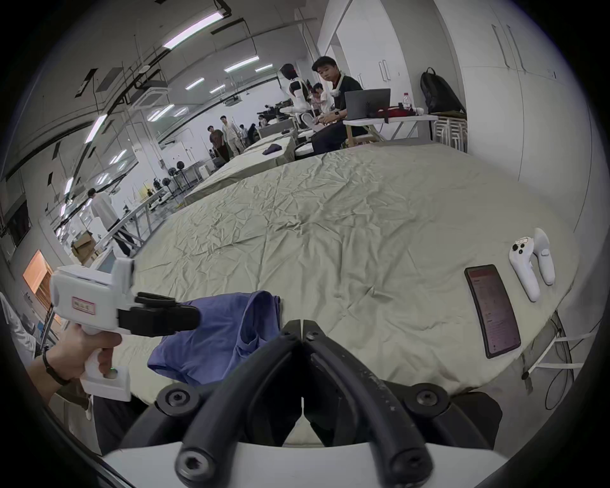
Query: Need to know how much deeper the spot at (261,139) is than the spot at (193,239). I need it in cm. Number only.
Result: 362.7
Query: Given 36 cm, is the spot at (441,327) nearer the camera than that?
Result: yes
Query: in the picture how much farther away the spot at (399,160) is than the spot at (421,227)
I need it in cm. Number only.
Result: 30.5
Query: Range to the spot at (404,271)? I need it in cm. Number only.
Result: 27.9
Query: How long would a straight line from the spot at (261,139) to the spot at (433,375) be? I need it in cm. Number only.
Result: 525.0
Query: What's the camera depth reading for the spot at (433,375)? I need it in cm. Number only.
Result: 14.8
Query: If I drew a straight line from the spot at (193,239) to the spot at (399,160), how long would it be? I need it in cm. Number only.
Result: 90.4
